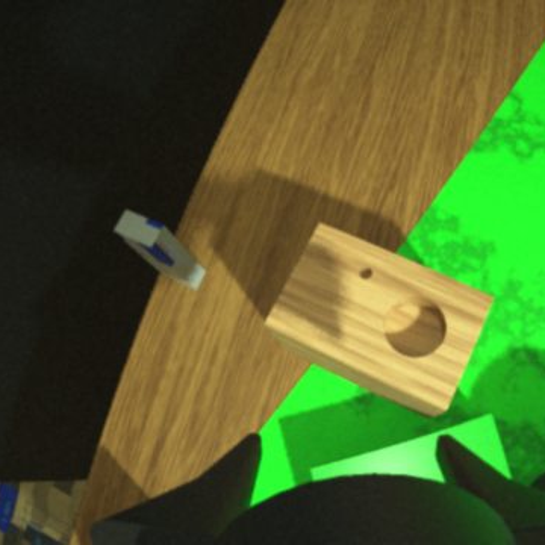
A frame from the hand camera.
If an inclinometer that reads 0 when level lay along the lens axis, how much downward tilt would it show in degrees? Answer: 67
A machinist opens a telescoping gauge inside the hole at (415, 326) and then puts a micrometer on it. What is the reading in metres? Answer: 0.026
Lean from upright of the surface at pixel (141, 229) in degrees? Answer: 90
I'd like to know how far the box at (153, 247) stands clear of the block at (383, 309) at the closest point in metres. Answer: 0.067
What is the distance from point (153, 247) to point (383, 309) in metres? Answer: 0.112
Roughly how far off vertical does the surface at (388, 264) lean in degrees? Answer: 90
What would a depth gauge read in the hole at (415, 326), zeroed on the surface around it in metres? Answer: 0.014
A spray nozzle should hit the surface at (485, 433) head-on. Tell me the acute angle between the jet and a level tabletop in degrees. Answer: 90
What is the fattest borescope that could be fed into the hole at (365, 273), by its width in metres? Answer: 0.006
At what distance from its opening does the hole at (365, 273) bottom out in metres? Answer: 0.006
